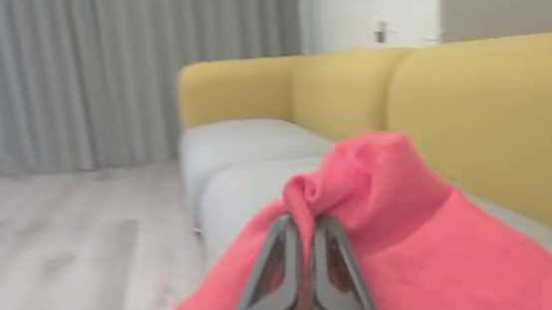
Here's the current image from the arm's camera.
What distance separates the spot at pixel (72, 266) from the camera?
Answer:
approx. 68.0in
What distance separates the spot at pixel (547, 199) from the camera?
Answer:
approx. 34.9in
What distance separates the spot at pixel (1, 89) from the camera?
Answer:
approx. 129.4in
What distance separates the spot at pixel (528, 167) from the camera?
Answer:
approx. 37.0in
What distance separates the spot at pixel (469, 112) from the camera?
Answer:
approx. 44.5in
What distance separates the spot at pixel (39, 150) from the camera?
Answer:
approx. 133.1in
